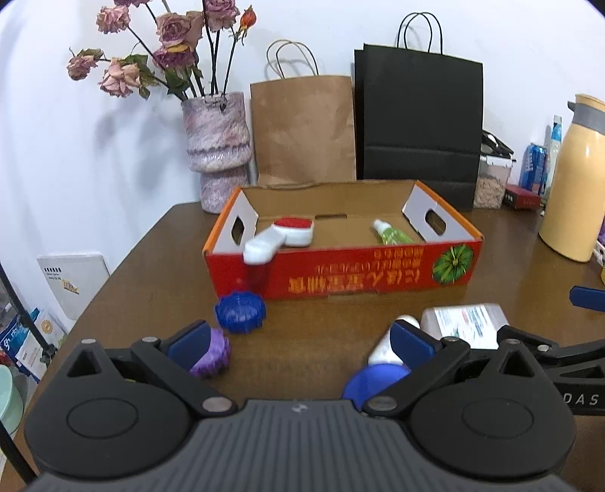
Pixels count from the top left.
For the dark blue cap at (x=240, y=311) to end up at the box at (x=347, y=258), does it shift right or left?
right
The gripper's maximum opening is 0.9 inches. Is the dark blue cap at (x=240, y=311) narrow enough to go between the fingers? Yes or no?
no
